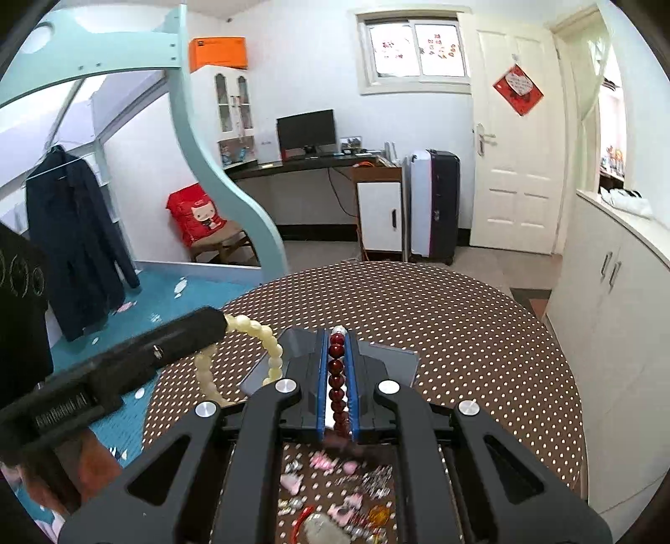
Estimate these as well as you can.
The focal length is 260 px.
the surface at (377, 101) camera range	170 centimetres
the surface at (217, 223) depth (from camera)	177 centimetres
sensor-to-surface at (398, 129) distance	176 centimetres
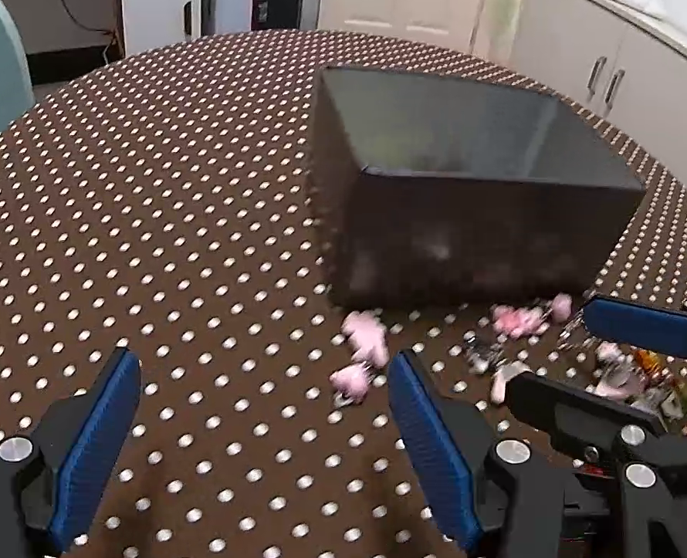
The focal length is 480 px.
the surface at (476, 553) camera range	7 centimetres
the surface at (187, 407) depth (from camera)	15 centimetres
sensor-to-surface at (428, 292) distance	20 centimetres
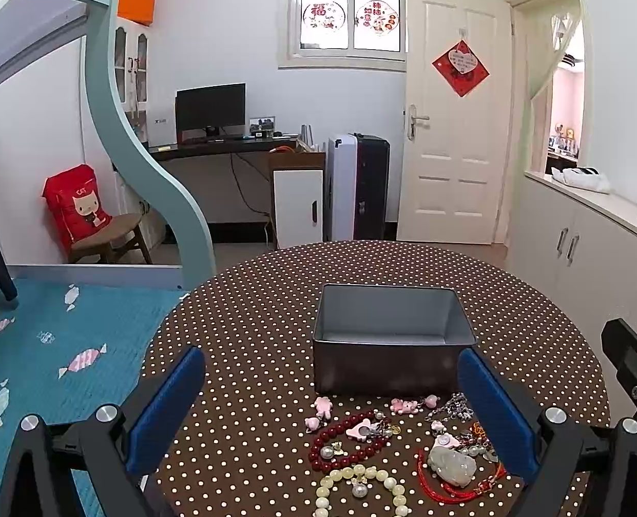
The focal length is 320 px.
the surface at (566, 309) camera range	90 centimetres
the surface at (224, 147) depth (from camera)	171 centimetres
sensor-to-surface at (301, 463) distance	21 centimetres
